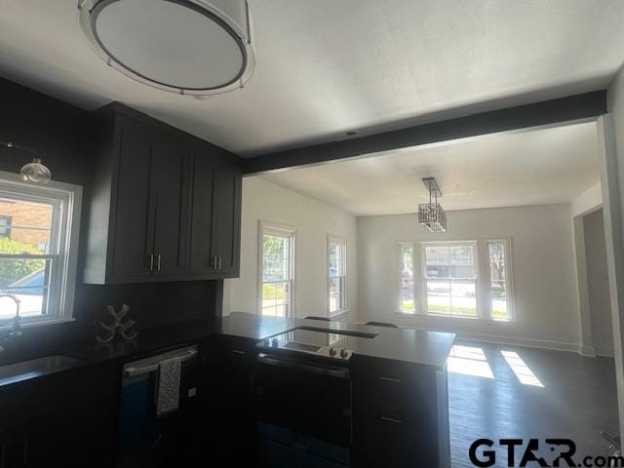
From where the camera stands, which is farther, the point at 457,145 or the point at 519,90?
the point at 457,145

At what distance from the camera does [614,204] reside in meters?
1.98

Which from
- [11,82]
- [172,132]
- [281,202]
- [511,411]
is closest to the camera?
[11,82]

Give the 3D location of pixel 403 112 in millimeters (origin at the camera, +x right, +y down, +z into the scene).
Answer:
(683, -909, 2398)

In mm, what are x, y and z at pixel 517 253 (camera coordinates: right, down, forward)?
(3887, 360, 6066)

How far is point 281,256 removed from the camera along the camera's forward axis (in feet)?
15.3

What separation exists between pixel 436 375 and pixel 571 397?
3.05 metres

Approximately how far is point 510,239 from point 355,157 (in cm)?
476

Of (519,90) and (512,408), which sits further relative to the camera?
(512,408)

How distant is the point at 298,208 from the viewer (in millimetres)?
5027

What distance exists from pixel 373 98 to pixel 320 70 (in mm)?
492

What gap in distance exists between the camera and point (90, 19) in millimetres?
941

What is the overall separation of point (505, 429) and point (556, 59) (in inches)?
119

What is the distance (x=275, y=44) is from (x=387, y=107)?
0.99m

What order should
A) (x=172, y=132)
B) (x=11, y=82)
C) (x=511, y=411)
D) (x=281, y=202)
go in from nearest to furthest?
(x=11, y=82), (x=172, y=132), (x=511, y=411), (x=281, y=202)

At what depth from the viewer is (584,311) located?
5402 mm

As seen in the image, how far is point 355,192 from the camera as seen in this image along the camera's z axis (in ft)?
16.4

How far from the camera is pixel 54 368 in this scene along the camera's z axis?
1766 millimetres

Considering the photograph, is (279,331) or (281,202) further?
(281,202)

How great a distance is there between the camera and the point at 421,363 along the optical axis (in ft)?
6.01

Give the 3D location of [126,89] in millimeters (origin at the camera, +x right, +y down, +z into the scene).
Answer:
(-1226, -955, 2113)

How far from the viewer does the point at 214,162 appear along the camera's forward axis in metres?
3.11

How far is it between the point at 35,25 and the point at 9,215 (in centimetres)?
121
